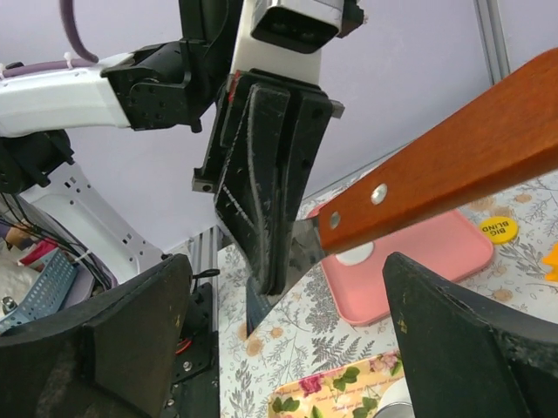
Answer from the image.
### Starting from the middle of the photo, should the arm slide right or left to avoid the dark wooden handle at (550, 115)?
left

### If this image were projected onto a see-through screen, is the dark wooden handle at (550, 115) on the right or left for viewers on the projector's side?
right

